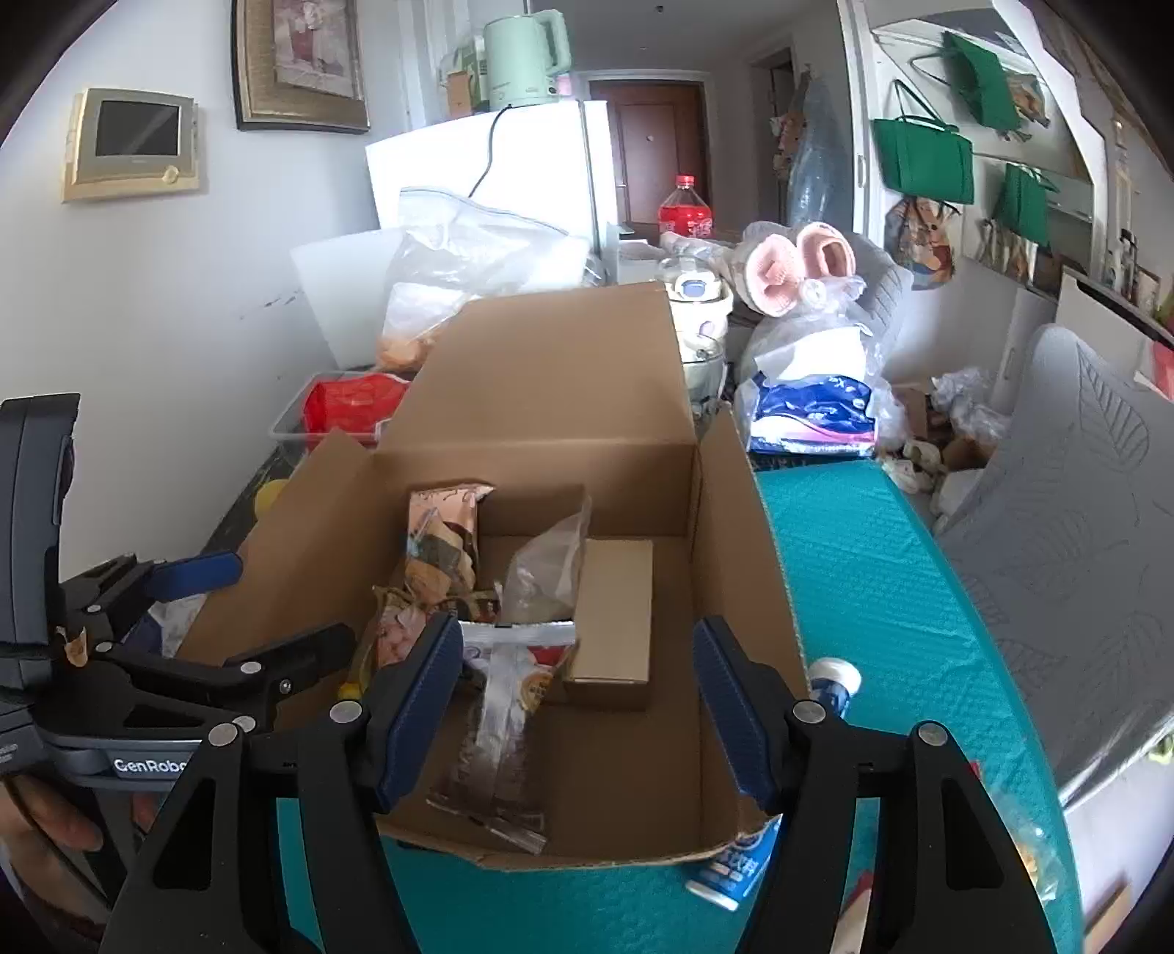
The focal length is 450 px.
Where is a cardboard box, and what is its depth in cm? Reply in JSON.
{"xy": [605, 674], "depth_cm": 21.4}
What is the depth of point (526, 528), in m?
0.34
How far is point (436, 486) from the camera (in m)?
0.32
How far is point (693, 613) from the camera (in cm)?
27.9
